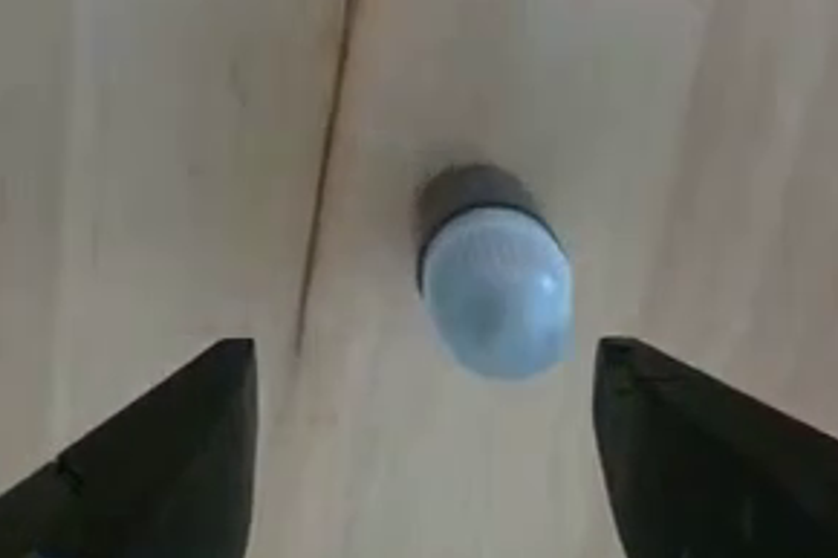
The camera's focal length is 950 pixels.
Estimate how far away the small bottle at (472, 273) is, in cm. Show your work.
True span: about 1.7 cm
Edge pixels: (419, 276), (569, 269)
Span in the image = sqrt((569 - 419)^2 + (276 - 269)^2) = 150 px
Distance = focal length * true span / span in the image = 950 * 1.7 / 150 = 10.8 cm
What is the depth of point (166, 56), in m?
0.137
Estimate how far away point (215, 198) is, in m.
0.142
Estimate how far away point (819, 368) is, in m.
0.145
